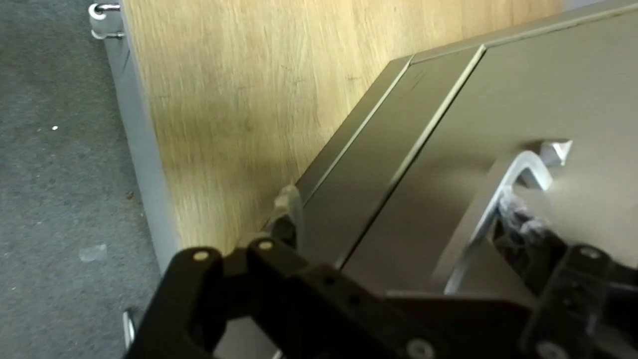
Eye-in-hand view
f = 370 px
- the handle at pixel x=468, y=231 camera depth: 6.2 inches
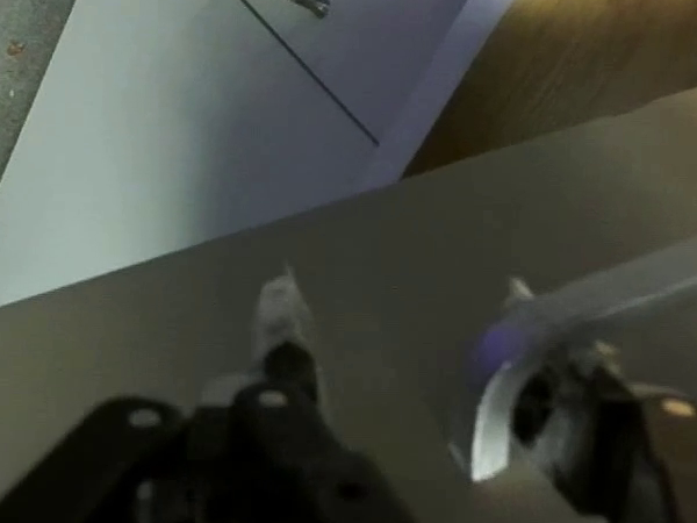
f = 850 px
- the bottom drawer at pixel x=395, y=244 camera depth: 8.7 inches
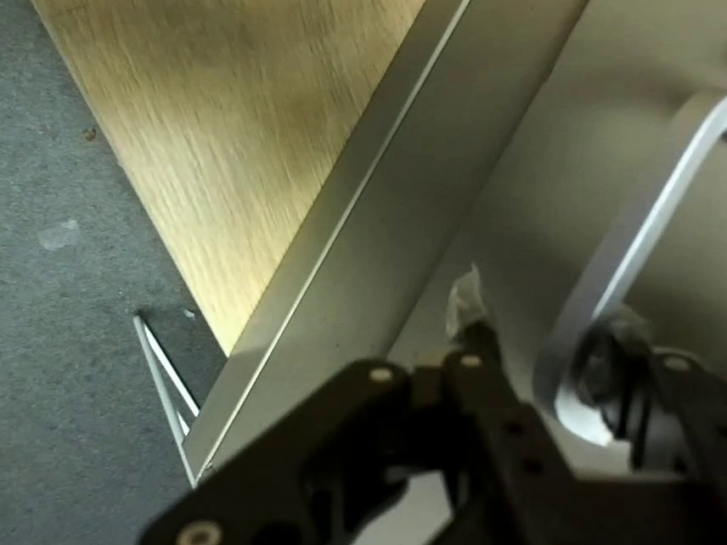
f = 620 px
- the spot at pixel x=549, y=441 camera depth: 3.6 inches
